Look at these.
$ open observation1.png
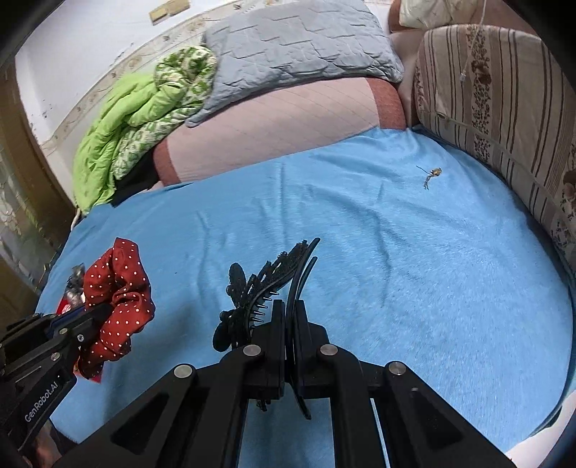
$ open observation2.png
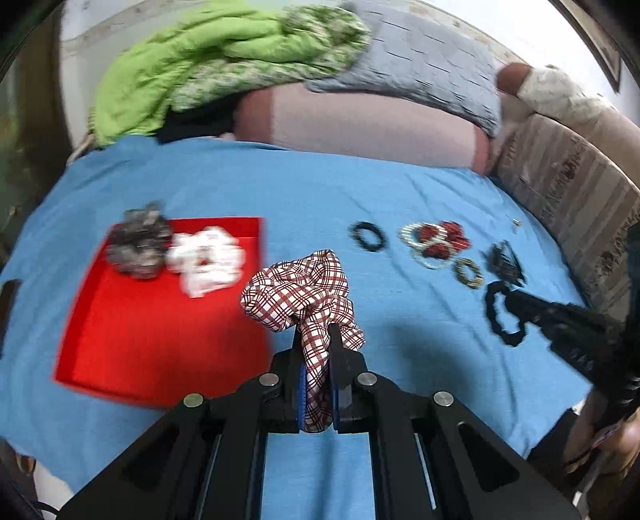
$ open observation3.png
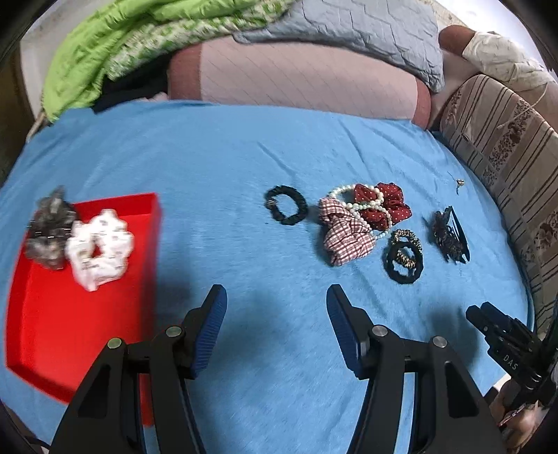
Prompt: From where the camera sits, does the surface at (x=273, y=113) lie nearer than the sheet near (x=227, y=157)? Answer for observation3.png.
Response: No.

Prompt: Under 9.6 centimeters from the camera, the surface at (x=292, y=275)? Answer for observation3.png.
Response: No.

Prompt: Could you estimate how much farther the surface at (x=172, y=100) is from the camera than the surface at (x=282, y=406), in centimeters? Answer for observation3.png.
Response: 29.7

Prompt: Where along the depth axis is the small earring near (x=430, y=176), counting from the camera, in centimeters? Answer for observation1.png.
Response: 33.4

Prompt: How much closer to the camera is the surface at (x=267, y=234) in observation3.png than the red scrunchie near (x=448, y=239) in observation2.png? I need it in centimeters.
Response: 12.1

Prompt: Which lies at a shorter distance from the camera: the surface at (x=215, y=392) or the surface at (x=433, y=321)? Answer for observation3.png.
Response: surface at (x=215, y=392)

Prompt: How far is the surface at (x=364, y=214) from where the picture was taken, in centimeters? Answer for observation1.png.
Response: 31.3

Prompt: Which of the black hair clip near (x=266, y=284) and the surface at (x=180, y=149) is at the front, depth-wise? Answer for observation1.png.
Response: black hair clip near (x=266, y=284)

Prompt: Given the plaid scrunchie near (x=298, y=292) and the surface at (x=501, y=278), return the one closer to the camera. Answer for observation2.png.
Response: plaid scrunchie near (x=298, y=292)

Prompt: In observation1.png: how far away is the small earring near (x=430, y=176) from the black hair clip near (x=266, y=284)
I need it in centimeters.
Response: 38.5

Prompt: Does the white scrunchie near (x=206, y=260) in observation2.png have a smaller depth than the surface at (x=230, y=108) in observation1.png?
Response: Yes.

